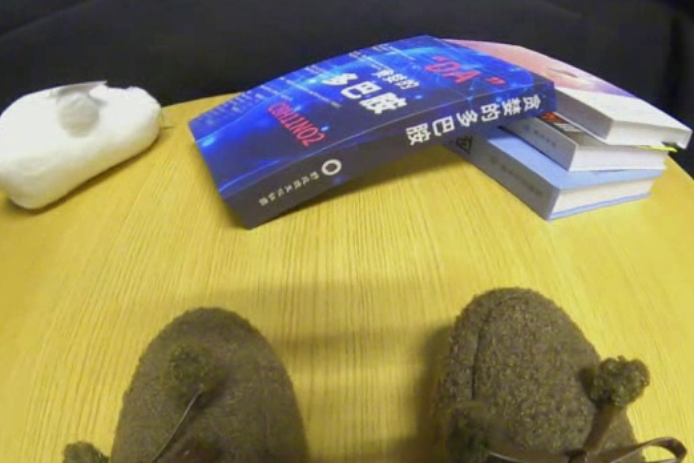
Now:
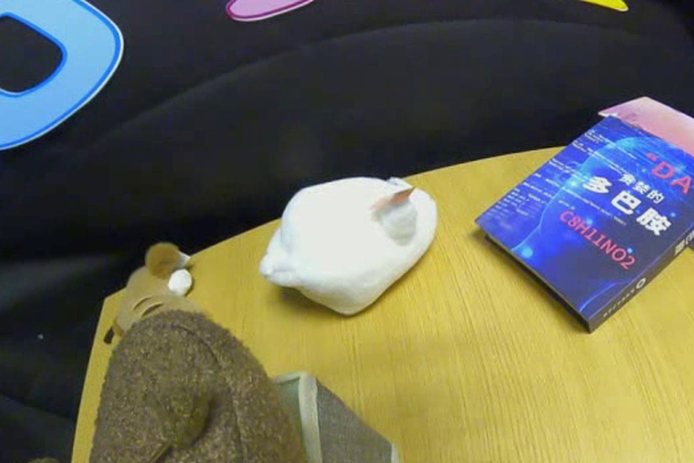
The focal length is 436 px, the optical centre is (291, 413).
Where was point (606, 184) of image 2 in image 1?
[352, 78]
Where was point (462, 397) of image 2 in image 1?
[70, 291]
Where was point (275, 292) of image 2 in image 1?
[6, 195]
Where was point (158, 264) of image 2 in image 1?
out of view
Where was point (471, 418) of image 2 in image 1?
[66, 314]
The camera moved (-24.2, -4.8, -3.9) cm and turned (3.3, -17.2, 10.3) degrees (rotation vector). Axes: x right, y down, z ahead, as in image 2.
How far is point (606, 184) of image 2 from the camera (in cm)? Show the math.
In image 1: (352, 78)
Lens distortion: too large to triangulate
Depth by eye ≈ 28.3 cm
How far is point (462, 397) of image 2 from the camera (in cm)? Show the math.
In image 1: (70, 291)
Lens distortion: too large to triangulate
Depth by eye ≈ 37.2 cm
